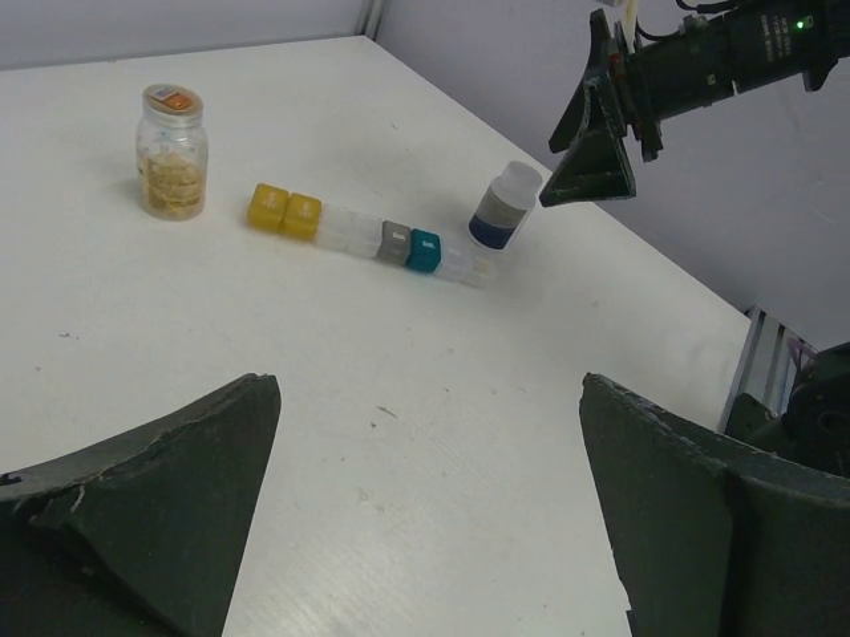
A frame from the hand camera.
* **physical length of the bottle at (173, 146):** 4.0 inches
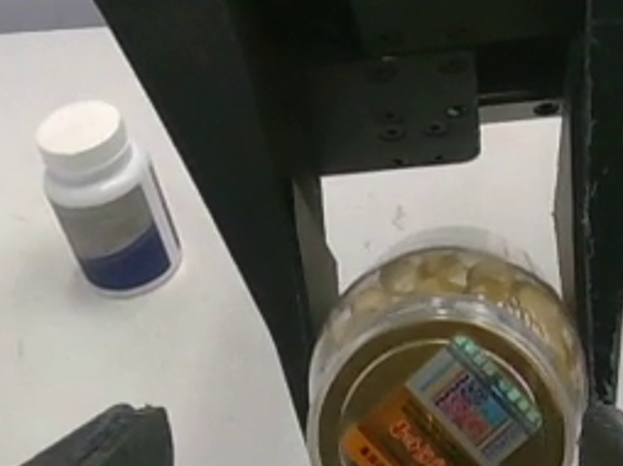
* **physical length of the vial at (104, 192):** 3.7 inches
